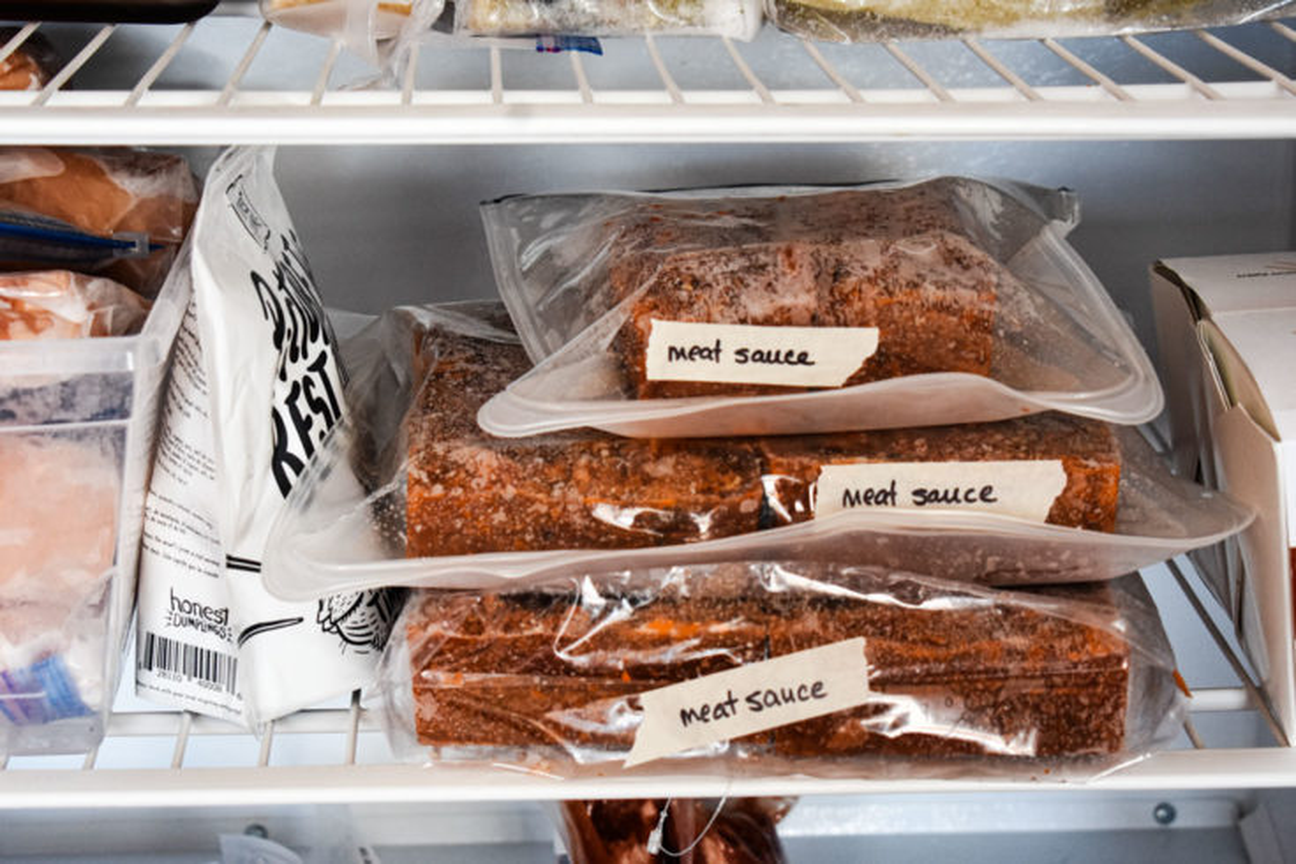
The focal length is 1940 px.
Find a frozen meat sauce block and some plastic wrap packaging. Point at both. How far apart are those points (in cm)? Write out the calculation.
Frozen meat sauce block: at (686, 637), depth ≈ 62.1 cm
Plastic wrap packaging: at (702, 487), depth ≈ 62.4 cm
Gap in the image plane ≈ 4.8 cm
Depth gap = 62.4 − 62.1 = 0.3 cm
Distance = √(gap in the image plane² + depth gap²) = √(4.8² + 0.3²) = 4.8 cm
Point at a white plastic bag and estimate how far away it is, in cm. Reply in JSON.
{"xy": [242, 471], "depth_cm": 64.1}
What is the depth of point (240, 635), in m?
0.655
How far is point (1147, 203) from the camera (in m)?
0.795
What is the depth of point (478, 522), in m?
0.627
